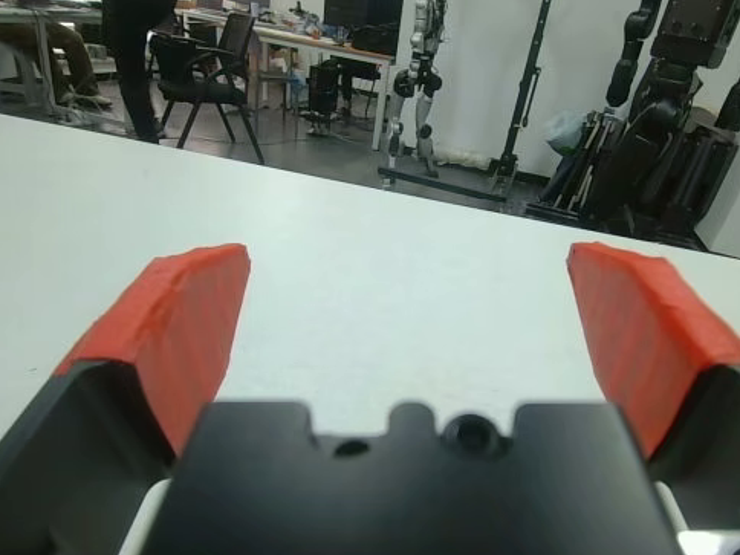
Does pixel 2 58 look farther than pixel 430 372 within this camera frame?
Yes

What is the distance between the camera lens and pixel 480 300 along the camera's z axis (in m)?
0.402

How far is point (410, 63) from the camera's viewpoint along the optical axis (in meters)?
3.031

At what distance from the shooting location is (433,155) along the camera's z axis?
3.304 meters

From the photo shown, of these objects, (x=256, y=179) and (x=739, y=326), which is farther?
(x=256, y=179)

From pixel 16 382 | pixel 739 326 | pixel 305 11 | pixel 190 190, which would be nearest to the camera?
pixel 16 382

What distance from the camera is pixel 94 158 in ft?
1.969

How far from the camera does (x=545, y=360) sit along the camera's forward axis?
333 mm

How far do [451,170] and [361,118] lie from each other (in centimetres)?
116.6

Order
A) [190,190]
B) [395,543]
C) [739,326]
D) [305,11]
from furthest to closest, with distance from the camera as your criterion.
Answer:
[305,11] > [190,190] > [739,326] > [395,543]

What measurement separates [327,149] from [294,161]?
0.495m

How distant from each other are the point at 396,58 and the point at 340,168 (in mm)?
1109

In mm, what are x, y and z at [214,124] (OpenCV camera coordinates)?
(-1115, -1103, 3449)

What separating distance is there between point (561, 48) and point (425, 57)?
982 mm

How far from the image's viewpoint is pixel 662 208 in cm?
253.6

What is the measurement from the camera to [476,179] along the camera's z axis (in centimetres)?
340.0

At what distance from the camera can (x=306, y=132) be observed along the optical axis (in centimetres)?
385.2

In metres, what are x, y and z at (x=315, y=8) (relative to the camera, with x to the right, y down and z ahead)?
(-0.445, -2.243, 3.945)

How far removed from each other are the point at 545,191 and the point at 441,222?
9.630 ft

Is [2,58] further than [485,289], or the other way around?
[2,58]

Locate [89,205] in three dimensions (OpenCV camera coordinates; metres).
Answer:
(-0.274, -0.070, 0.473)

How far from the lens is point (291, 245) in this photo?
0.453 m

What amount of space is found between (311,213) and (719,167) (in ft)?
8.946
